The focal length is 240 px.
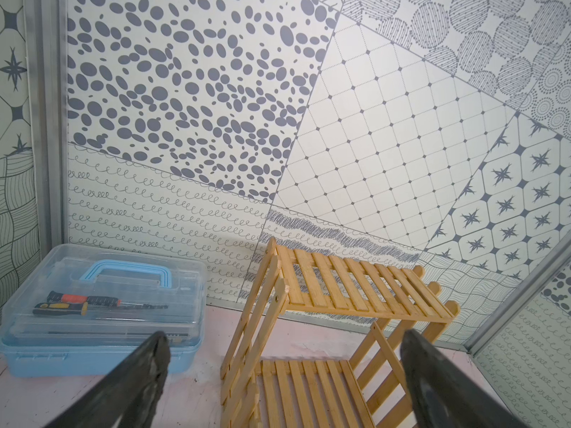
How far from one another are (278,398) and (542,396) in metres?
0.736

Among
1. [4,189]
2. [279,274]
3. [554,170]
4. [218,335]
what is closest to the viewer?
[279,274]

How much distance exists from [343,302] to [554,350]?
2.519ft

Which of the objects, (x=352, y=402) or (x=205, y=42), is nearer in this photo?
(x=205, y=42)

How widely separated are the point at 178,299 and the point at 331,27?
0.507 meters

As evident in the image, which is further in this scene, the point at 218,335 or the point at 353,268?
the point at 218,335

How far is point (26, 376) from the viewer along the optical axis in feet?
1.150

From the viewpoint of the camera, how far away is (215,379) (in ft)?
1.451

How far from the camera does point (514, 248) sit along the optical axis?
655mm

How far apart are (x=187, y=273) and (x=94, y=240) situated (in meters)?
0.227

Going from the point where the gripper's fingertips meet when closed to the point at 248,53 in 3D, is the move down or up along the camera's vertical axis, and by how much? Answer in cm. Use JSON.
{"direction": "up", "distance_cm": 29.6}

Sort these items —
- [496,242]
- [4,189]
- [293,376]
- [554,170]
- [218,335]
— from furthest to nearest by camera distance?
[496,242] → [554,170] → [218,335] → [293,376] → [4,189]

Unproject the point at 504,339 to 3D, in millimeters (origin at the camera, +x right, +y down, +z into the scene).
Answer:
(677, 362, 750)

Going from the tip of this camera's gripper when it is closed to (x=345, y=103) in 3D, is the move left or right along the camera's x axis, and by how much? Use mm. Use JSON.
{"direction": "right", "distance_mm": 111}

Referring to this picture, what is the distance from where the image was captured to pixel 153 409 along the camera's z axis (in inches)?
3.37

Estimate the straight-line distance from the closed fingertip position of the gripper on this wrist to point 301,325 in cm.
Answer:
56.6

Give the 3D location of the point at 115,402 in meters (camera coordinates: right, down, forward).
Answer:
(-0.047, 0.049, 0.067)

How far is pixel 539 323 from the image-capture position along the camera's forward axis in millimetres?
685

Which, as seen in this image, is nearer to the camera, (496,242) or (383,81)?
(383,81)

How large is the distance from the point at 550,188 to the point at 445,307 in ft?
1.622

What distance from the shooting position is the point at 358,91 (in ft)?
1.428

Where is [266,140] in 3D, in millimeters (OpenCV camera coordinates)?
(-37, -131, 455)

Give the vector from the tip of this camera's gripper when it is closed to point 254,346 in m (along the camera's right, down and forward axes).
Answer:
(-0.041, 0.113, 0.219)

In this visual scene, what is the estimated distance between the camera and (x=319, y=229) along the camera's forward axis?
1.822ft

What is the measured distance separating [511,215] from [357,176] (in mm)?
437

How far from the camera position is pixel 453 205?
56.9cm

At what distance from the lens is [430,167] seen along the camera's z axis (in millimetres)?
519
